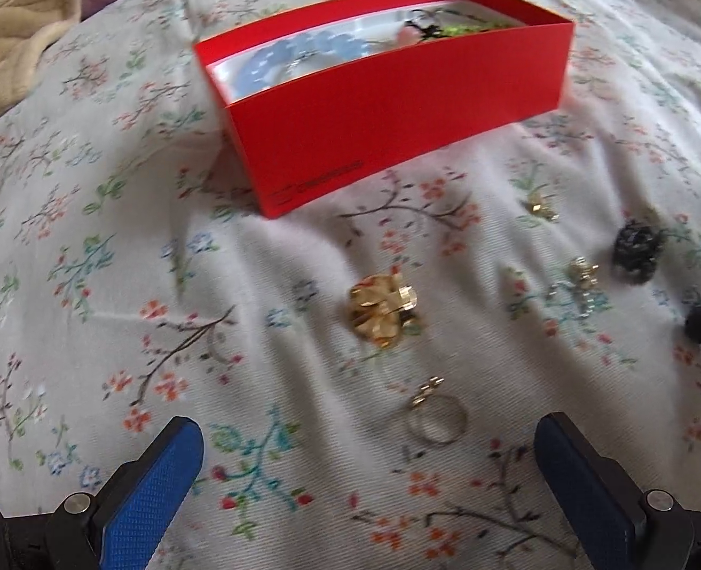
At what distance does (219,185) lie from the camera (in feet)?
0.571

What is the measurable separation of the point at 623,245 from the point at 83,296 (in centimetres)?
24.0

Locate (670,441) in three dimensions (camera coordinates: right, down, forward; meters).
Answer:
(0.108, 0.052, 0.092)

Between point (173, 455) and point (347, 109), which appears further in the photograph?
point (347, 109)

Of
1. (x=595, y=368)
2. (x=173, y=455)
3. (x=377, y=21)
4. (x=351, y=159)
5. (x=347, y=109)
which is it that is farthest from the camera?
(x=377, y=21)

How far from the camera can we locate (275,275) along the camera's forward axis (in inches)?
5.82

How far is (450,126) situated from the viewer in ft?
0.561

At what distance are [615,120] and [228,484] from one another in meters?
0.260

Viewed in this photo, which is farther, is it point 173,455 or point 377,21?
point 377,21

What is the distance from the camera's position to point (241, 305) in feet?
0.461

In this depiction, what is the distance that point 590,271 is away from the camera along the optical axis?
0.136 m

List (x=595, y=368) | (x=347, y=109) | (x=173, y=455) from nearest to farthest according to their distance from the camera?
(x=173, y=455) < (x=595, y=368) < (x=347, y=109)

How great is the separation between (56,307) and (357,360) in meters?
0.149

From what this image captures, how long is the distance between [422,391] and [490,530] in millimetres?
50

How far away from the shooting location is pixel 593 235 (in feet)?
0.474

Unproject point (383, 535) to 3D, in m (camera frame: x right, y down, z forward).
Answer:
(0.008, 0.071, 0.095)

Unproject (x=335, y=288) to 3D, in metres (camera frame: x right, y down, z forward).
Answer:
(-0.006, 0.001, 0.144)

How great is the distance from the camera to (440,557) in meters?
0.090

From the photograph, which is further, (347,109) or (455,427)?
(347,109)

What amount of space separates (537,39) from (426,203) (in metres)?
0.106

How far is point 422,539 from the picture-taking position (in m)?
0.094

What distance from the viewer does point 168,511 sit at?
0.079 m

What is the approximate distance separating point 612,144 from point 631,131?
2.4cm
